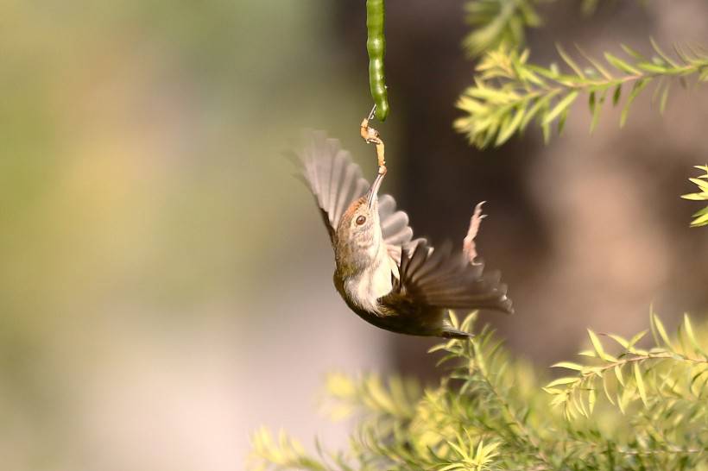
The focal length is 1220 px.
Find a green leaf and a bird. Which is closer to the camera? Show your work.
Green leaf: pixel (631, 99), depth ≈ 38.2 cm
Bird: pixel (391, 251), depth ≈ 48.8 cm
Depths: 38.2 < 48.8
Closer to the camera: green leaf
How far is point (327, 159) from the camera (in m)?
0.48
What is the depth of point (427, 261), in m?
0.40
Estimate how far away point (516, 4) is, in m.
0.48
